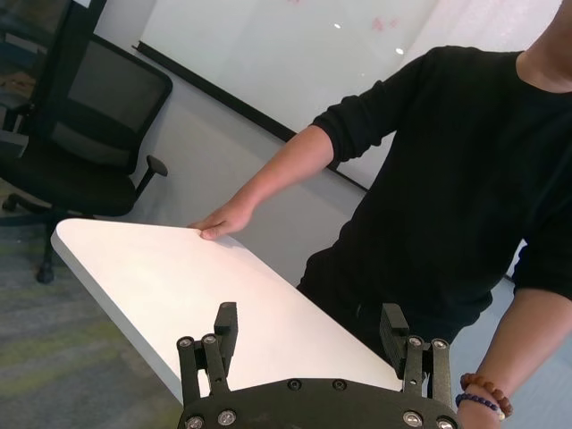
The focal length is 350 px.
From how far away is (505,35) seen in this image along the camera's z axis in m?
1.15

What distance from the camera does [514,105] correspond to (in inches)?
23.55

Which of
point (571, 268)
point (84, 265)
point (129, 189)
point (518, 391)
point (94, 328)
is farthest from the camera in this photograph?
point (129, 189)

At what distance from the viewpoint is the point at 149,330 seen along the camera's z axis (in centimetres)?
35.4

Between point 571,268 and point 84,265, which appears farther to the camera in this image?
point 571,268

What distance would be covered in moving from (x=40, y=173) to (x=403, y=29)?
1.50 meters

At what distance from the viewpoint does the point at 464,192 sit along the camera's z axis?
2.113 ft

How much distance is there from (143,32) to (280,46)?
91.2 centimetres

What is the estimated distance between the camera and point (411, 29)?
129.2cm

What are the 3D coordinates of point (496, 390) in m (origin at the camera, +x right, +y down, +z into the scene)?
(0.303, 0.250, 0.502)

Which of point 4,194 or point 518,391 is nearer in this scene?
point 518,391

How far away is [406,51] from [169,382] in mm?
1361

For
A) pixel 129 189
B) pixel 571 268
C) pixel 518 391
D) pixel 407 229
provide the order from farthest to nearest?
1. pixel 129 189
2. pixel 518 391
3. pixel 407 229
4. pixel 571 268

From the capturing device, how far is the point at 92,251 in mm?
420

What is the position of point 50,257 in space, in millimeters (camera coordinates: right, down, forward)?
(-1006, 176, 1492)

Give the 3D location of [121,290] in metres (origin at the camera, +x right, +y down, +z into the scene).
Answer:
(-0.179, 0.081, 0.384)

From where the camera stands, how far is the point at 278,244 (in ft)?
4.99

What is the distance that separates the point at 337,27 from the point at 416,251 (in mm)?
1113

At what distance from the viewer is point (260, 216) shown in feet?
5.14

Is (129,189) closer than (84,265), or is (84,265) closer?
(84,265)

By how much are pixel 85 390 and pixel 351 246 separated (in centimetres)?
99.7

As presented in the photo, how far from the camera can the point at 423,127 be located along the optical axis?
2.266 ft

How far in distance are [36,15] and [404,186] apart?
6.649 ft
